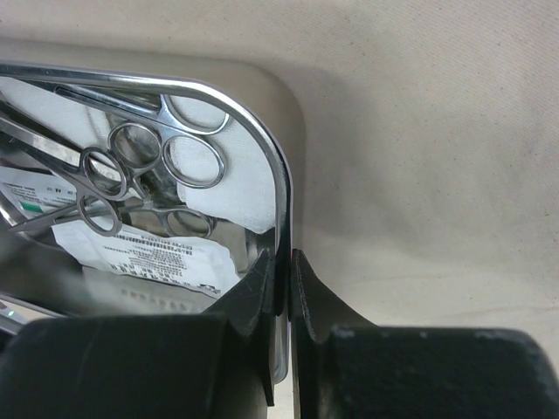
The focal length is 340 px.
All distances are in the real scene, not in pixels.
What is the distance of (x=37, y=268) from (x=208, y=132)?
0.527 feet

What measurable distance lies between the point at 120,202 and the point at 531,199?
0.18 meters

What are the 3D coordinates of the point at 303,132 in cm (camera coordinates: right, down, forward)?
(0.7, -3.2, 13.4)

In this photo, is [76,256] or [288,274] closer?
[288,274]

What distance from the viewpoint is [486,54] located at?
10.1 cm

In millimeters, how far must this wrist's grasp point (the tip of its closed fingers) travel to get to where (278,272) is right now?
22

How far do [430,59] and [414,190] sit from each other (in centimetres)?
4.9

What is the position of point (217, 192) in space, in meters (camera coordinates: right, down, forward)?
(-0.030, -0.010, 0.151)

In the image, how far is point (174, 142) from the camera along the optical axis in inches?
5.41

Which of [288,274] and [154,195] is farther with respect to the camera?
[154,195]

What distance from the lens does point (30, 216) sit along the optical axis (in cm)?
20.1

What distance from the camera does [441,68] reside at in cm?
10.7

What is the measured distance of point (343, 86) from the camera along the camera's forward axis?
0.12m

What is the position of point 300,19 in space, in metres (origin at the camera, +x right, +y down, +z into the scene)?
(0.004, -0.064, 0.111)

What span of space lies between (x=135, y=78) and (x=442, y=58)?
0.10 m

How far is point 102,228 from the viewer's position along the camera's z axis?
0.622 ft

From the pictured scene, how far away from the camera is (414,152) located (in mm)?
126

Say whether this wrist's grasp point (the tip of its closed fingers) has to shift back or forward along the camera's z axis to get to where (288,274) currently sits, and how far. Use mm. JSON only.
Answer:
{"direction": "back", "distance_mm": 20}

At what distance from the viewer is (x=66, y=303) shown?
0.20 m

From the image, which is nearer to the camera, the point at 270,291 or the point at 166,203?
the point at 270,291

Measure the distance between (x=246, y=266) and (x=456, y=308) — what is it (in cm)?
10.6

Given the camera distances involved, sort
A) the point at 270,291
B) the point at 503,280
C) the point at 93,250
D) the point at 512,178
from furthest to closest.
the point at 93,250
the point at 503,280
the point at 512,178
the point at 270,291

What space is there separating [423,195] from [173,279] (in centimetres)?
14.5

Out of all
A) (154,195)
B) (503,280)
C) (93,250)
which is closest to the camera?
(503,280)

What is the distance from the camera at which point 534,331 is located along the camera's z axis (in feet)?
0.53

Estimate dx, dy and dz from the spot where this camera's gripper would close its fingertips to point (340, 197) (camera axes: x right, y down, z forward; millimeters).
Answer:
(25, -25, -1)

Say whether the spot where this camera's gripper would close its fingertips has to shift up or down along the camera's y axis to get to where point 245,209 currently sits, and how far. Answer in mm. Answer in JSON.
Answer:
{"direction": "up", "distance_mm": 20}
